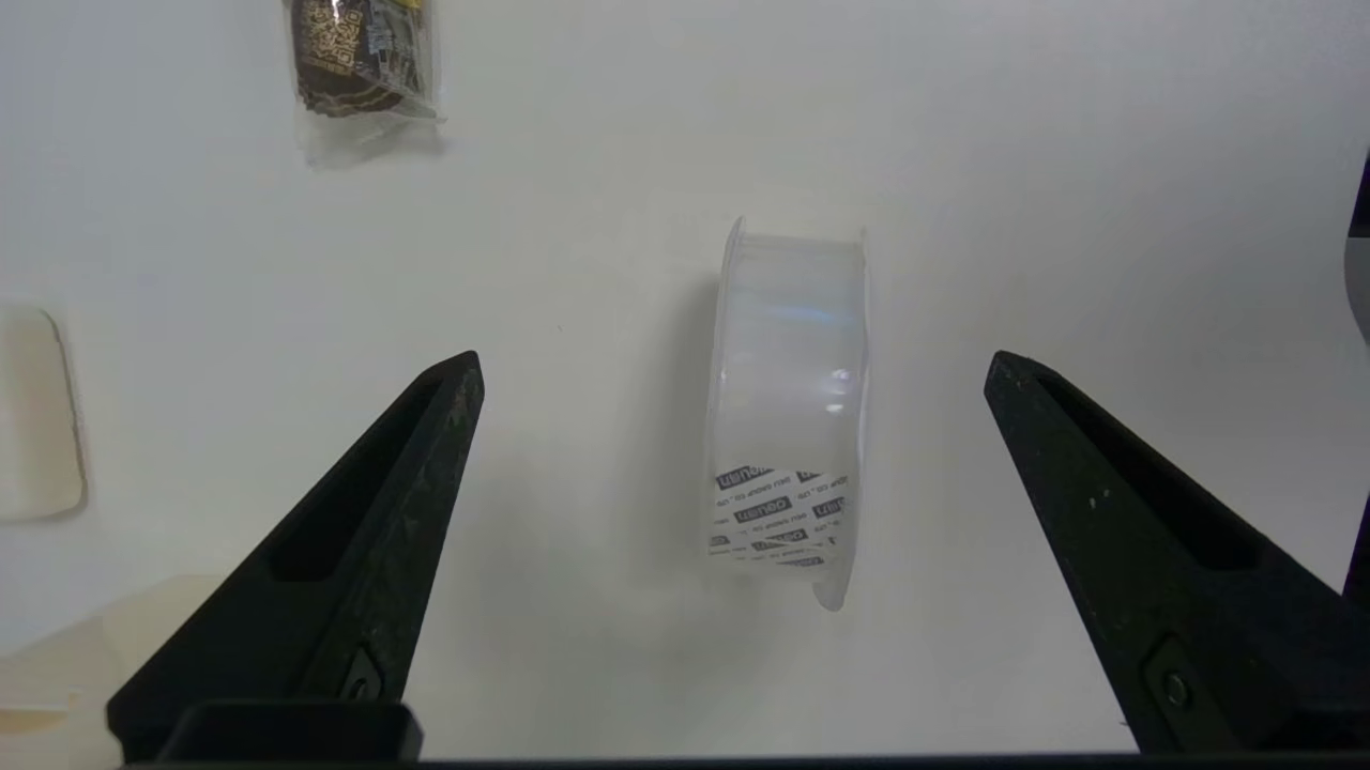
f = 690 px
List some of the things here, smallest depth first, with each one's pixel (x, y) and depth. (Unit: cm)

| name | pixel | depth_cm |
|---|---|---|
| clear plastic tape roll | [785, 431] | 15.4 |
| brown snack packet | [363, 67] | 23.2 |

